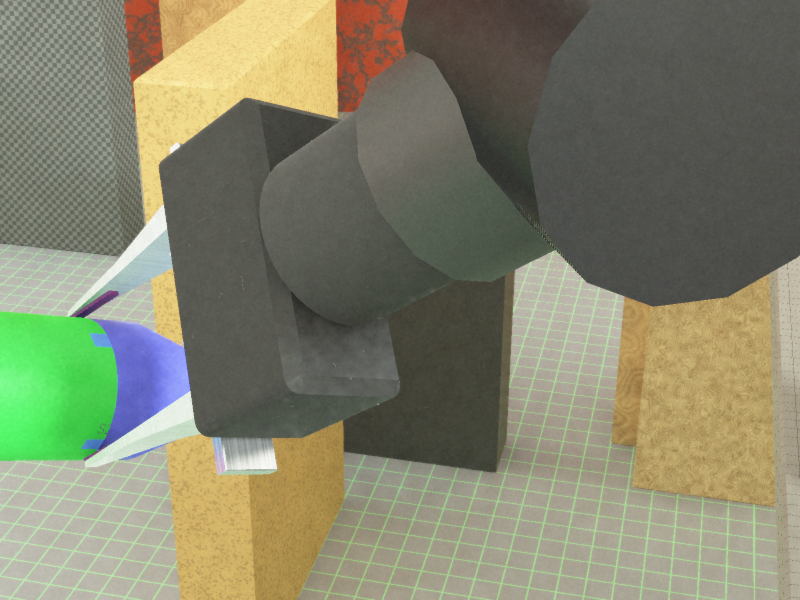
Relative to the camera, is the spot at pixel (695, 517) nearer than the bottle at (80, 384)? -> No.
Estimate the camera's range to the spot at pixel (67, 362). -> Approx. 0.516 m.
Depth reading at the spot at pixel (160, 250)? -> Approx. 0.506 m.
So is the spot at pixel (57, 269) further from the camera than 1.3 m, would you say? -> Yes.
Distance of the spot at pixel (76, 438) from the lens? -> Approx. 0.524 m.
